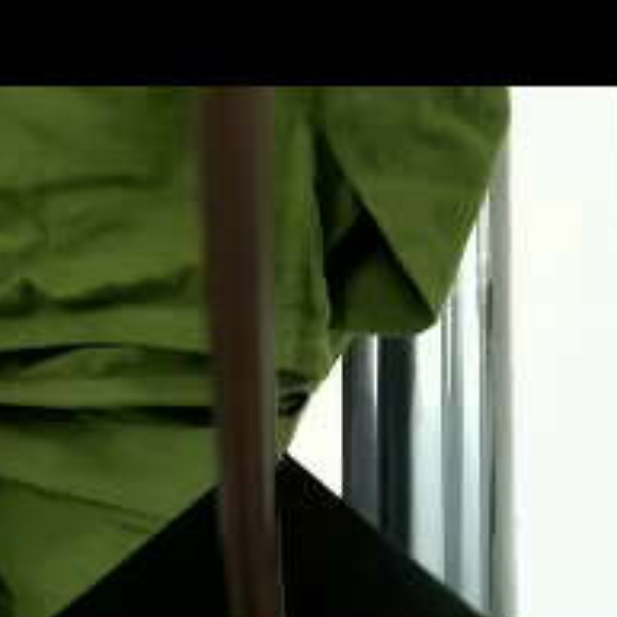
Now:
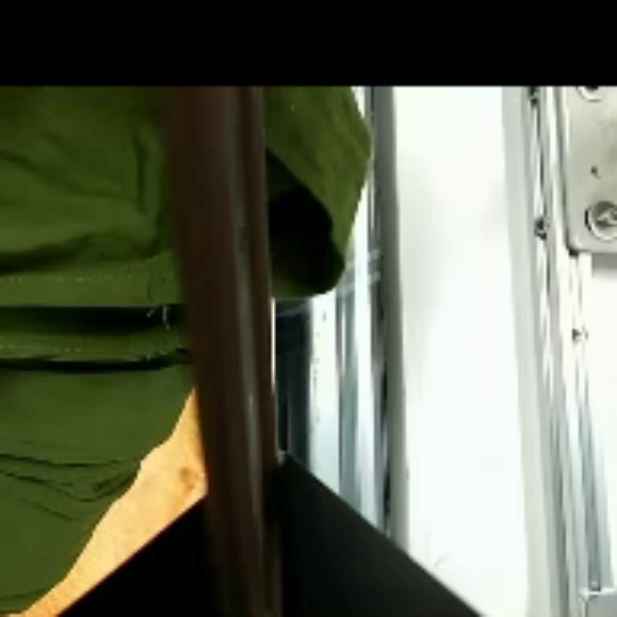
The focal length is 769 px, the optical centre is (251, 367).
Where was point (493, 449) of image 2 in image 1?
[608, 482]
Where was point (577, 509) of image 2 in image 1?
out of view
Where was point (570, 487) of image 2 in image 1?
out of view
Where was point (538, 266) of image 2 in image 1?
out of view
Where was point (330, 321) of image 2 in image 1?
[436, 345]
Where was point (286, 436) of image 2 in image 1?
[386, 464]
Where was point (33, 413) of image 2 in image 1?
[134, 457]
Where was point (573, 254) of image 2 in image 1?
out of view
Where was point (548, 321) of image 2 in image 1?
out of view
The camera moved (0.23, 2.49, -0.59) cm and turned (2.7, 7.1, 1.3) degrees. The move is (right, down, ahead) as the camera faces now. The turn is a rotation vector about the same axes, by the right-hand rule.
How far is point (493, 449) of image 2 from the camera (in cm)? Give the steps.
Match in image 1: (608, 482)
Lens distortion: small
With the camera's turn undone = (608, 482) rotated by (-2.7, -7.1, -1.3) degrees = (503, 506)
Disparity in y = 506 - 449 = 57 px
Pixels from centre = 506 - 367 = 139 px
Depth = (focal length * move down - pixels from centre * move ahead) / disparity = (769 * 2.49 - 139 * (-0.59)) / 57 = (1914.81 - (-82.01)) / 57 = 1996.82 / 57 = 35.0 cm
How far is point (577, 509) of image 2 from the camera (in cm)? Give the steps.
Match in image 1: out of view, so can't triangulate
Estimated depth ≈ 34.7 cm
